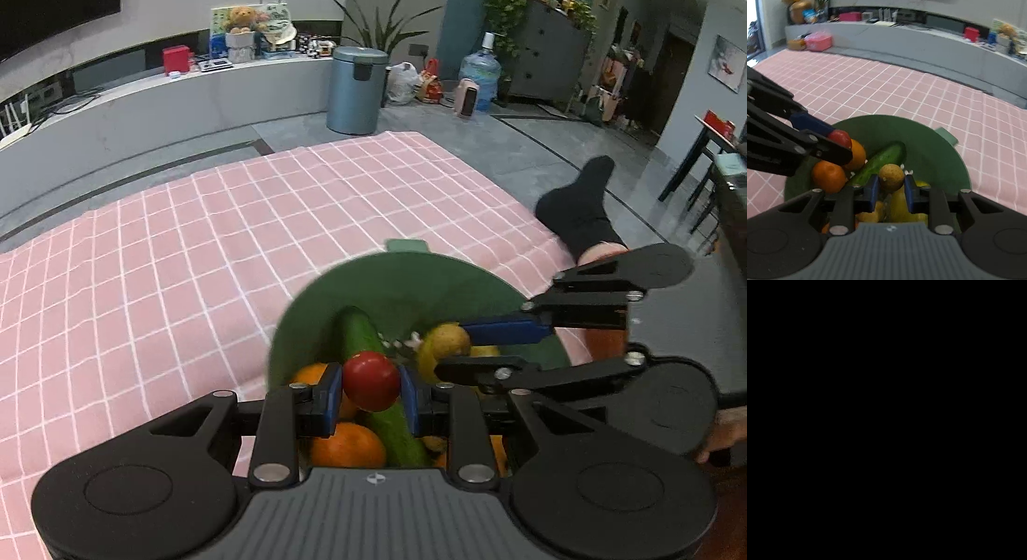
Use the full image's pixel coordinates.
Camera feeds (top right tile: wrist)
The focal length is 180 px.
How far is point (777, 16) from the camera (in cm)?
189.5
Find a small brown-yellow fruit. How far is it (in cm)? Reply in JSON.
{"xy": [892, 178], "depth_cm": 14.1}
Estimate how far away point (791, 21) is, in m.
1.927
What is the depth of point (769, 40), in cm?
200.4
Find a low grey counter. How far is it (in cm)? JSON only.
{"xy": [918, 44], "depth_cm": 151.6}
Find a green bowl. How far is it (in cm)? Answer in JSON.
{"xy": [932, 150], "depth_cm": 22.5}
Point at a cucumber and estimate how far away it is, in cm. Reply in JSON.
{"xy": [885, 159], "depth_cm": 22.1}
